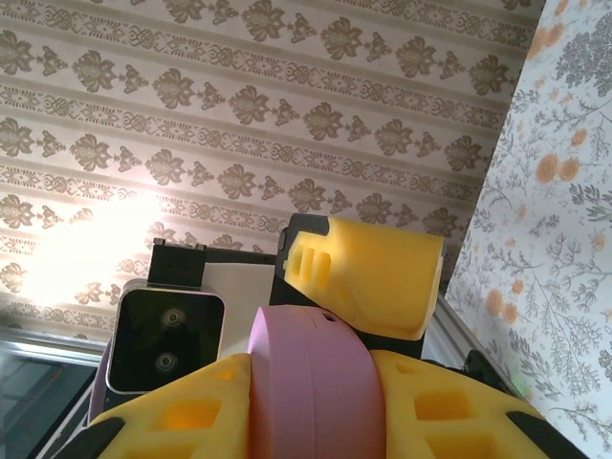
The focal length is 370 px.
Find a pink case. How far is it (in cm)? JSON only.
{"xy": [317, 401], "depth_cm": 7.1}
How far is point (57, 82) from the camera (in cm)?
64.8
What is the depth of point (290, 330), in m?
0.09
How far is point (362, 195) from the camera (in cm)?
72.3
